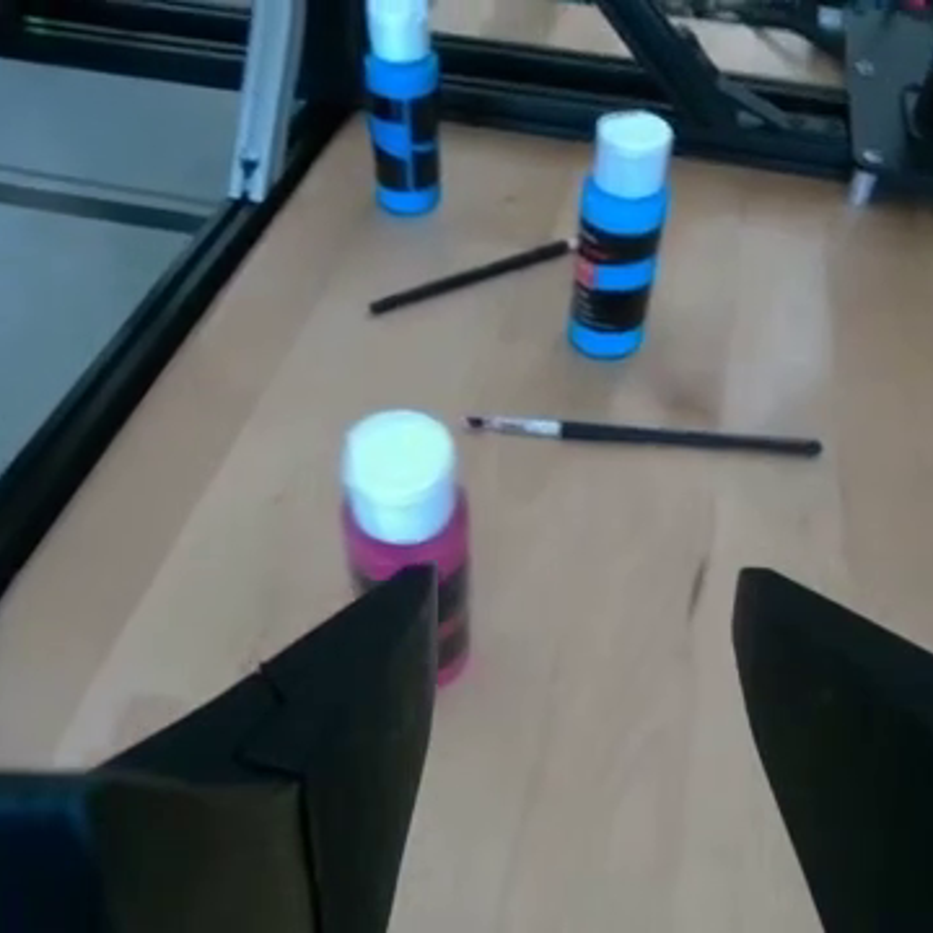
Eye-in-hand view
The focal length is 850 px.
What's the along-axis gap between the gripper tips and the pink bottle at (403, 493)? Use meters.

It's 0.087 m.

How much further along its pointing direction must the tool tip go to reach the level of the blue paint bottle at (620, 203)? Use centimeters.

That'd be 23.2 cm.

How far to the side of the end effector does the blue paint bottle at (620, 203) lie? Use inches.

It's 1.1 in right.

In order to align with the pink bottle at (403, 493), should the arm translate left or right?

Going by the photo, left.

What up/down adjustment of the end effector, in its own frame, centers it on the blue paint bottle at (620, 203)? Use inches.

You'd move 1.4 in up.

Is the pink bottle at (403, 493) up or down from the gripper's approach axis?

Move the gripper down.

